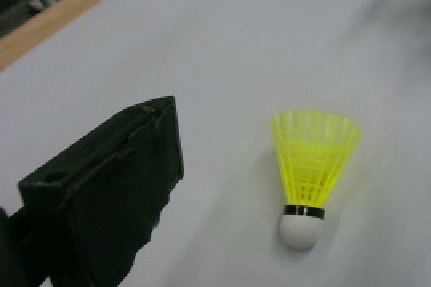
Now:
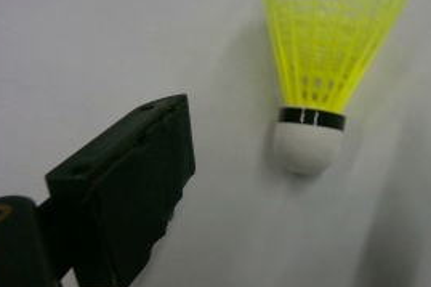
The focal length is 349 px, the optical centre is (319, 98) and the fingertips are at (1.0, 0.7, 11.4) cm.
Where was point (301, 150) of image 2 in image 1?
[297, 232]
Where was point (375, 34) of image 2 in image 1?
[338, 158]
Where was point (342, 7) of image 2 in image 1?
[316, 145]
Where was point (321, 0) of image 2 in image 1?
[304, 142]
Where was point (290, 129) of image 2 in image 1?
[290, 218]
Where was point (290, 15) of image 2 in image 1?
[288, 150]
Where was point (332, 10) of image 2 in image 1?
[311, 147]
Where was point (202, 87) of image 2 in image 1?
[235, 194]
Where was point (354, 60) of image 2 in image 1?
[327, 174]
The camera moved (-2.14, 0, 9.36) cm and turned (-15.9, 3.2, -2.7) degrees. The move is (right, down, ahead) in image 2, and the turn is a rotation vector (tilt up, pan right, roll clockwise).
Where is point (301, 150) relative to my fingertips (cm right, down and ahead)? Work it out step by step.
Match in image 1: (297, 232)
Lens distortion: small
Without the rotation = (297, 232) rotated by (15.9, -3.2, 2.7) degrees = (275, 128)
Shift in x = 275 - 301 = -26 px
Pixels from centre = 275 - 319 = -44 px
Depth = (focal length · move right - pixels from centre · move ahead) / shift = (349 · (-2.14) - (-44) · 9.36) / (-26) = (-746.86 - (-411.84)) / (-26) = -335.02 / (-26) = 12.9 cm
Right of the camera = (x - centre x) · depth / focal length = (301 - 319) · 12.9 / 349 = -0.7 cm
Down from the camera = (y - centre y) · depth / focal length = (150 - 98) · 12.9 / 349 = 1.9 cm
From the fingertips = (right, down, depth) - fingertips = (-0.7, 1.9, 12.9) - (1.0, 0.7, 11.4) = (-1.7, 1.2, 1.5) cm
Between the fingers? maybe
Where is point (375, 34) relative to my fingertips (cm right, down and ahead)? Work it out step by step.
Match in image 1: (338, 158)
Lens distortion: small
Without the rotation = (338, 158) rotated by (15.9, -3.2, 2.7) degrees = (318, 61)
Shift in x = 318 - 375 = -57 px
Pixels from centre = 318 - 319 = -1 px
Depth = (focal length · move right - pixels from centre · move ahead) / shift = (349 · (-2.14) - (-1) · 9.36) / (-57) = (-746.86 - (-9.36)) / (-57) = -737.5 / (-57) = 12.9 cm
Right of the camera = (x - centre x) · depth / focal length = (375 - 319) · 12.9 / 349 = 2.1 cm
Down from the camera = (y - centre y) · depth / focal length = (34 - 98) · 12.9 / 349 = -2.4 cm
From the fingertips = (right, down, depth) - fingertips = (2.1, -2.4, 12.9) - (1.0, 0.7, 11.4) = (1.1, -3.1, 1.5) cm
Between the fingers? no
